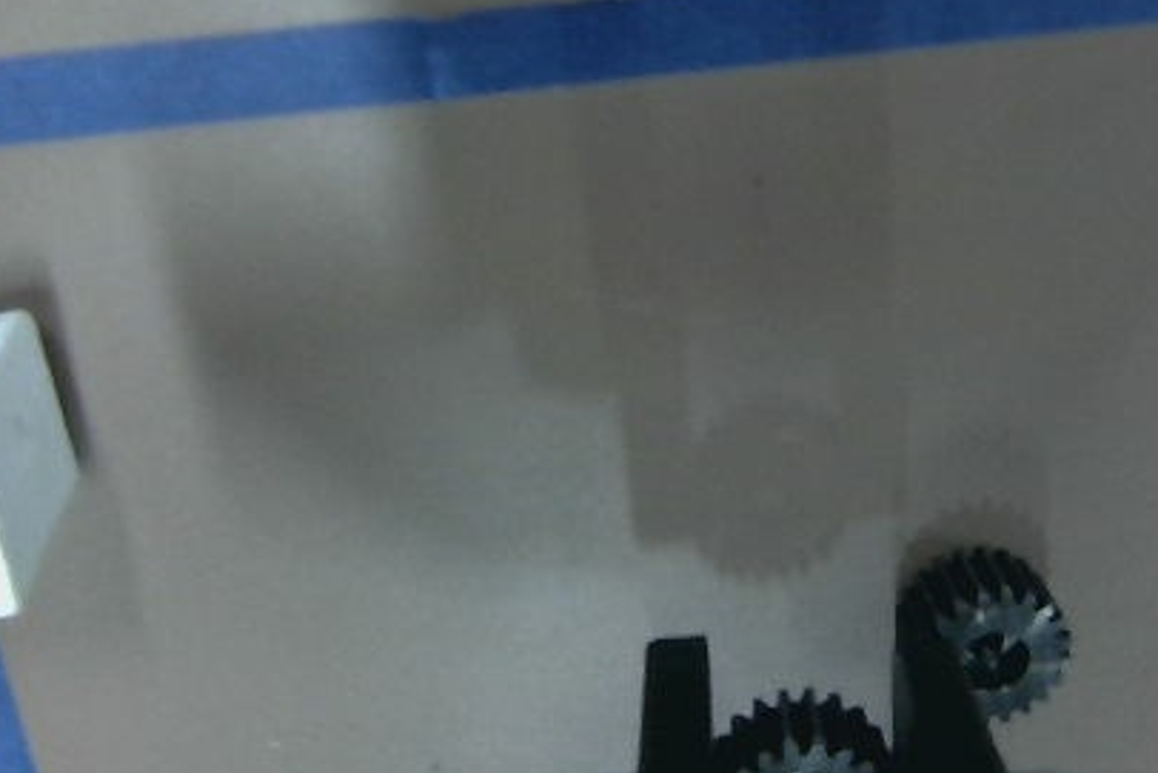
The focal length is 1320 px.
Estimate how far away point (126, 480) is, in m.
0.16
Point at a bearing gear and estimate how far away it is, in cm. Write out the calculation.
Location: (991, 608)
Opposite edges: (953, 554), (1045, 696)
Apparent size = sqrt((1045 - 953)^2 + (696 - 554)^2) = 169 px
Physical size ≈ 2.2 cm
Distance = focal length * physical size / apparent size = 1320 * 2.2 / 169 = 17.2 cm
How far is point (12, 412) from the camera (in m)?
0.14
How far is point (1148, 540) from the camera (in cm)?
18.6
